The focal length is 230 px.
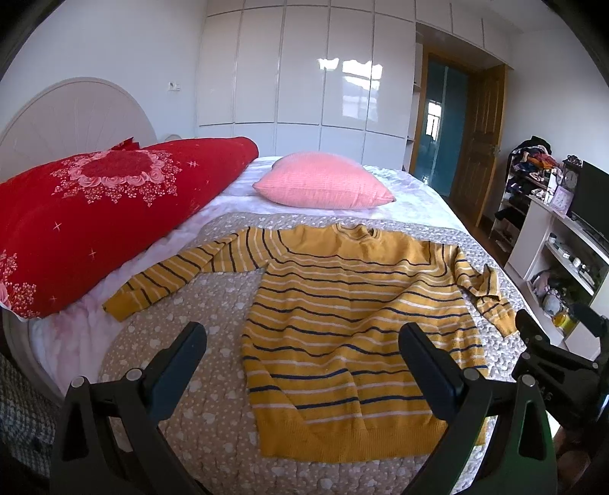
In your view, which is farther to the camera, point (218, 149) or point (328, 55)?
point (328, 55)

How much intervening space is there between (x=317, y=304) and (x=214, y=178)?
0.572 metres

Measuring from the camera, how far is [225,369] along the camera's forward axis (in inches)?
10.69

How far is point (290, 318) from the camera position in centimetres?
34.8

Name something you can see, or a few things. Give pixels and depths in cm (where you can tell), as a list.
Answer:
- red-duvet (95, 213)
- mustard-yellow striped sweater (354, 312): 37.7 cm
- pink pillow (323, 180): 66.4 cm
- grey heart-print quilt (212, 380): 25.4 cm

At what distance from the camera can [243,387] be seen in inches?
9.97

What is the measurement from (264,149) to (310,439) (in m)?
2.262

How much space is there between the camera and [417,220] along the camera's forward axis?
75.7cm

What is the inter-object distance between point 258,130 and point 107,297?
2051 mm

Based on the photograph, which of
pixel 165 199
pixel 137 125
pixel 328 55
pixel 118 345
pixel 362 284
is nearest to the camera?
pixel 118 345

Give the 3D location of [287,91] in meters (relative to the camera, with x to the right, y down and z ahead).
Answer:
(-0.137, -1.481, 1.738)

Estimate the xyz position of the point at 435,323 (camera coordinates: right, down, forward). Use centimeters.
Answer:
(23.1, 11.9, 34.8)

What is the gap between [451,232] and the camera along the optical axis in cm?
68.1

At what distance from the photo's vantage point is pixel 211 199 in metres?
0.745

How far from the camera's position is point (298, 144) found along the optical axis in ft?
6.678

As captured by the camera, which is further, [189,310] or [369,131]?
[369,131]

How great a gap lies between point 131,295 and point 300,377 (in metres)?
0.314

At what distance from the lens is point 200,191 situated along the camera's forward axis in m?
0.636
